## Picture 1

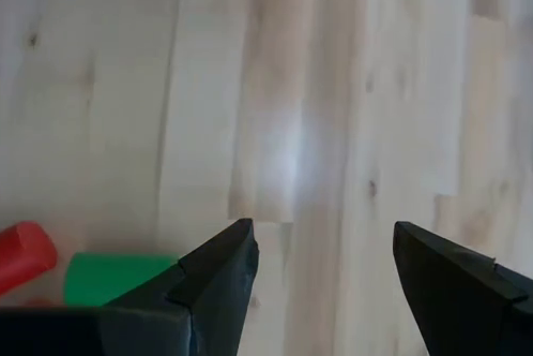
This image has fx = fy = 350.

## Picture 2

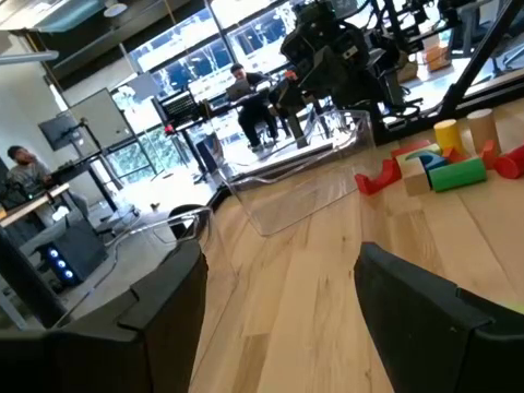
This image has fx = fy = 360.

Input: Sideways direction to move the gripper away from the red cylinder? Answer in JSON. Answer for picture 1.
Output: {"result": "right"}
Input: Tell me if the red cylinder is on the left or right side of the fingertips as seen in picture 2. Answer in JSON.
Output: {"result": "right"}
